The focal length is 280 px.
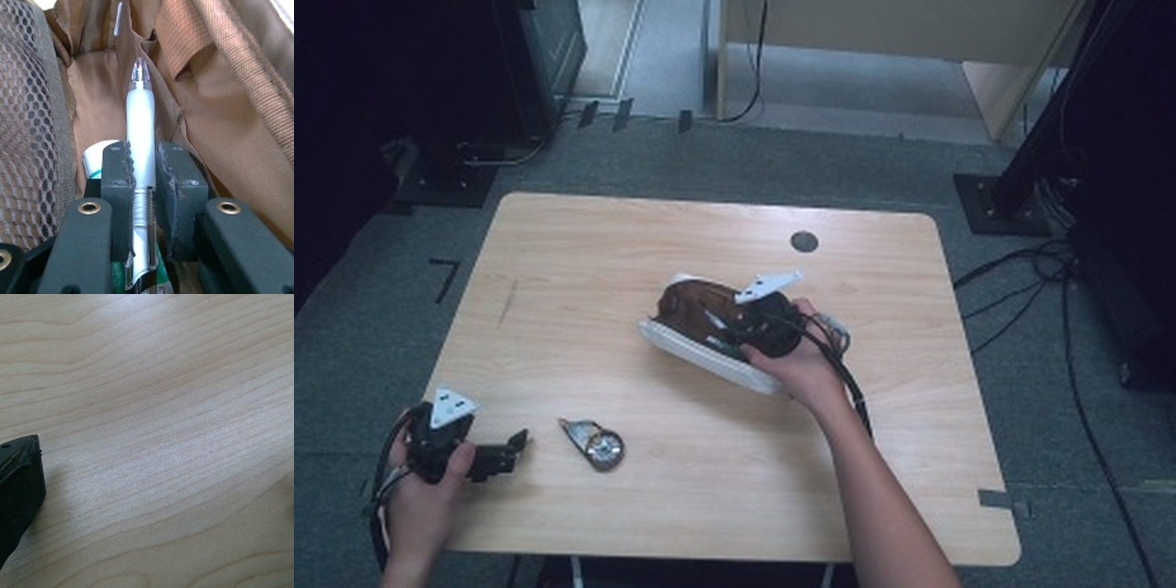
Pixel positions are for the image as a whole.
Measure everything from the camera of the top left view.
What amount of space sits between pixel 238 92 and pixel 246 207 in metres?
0.032

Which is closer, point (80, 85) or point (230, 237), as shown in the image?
point (230, 237)

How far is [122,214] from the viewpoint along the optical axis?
3.00 inches

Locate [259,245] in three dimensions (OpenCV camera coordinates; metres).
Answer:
(0.023, 0.021, 0.060)

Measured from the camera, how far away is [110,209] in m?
0.069

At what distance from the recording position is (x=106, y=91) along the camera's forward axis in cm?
18.1

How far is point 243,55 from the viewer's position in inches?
2.93

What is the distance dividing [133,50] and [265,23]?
83mm

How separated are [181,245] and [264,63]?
5.3 cm

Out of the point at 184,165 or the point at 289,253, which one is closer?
the point at 289,253

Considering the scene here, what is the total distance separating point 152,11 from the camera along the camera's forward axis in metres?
0.116

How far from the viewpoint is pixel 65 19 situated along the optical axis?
0.504 ft

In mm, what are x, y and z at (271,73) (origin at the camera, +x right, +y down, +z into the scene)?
(31, -18, 71)

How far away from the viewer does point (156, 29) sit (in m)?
0.108

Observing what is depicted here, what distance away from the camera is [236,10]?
2.99 inches

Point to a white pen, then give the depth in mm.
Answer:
(141, 123), 102 mm

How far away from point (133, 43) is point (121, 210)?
95mm

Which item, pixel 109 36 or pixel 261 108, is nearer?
pixel 261 108
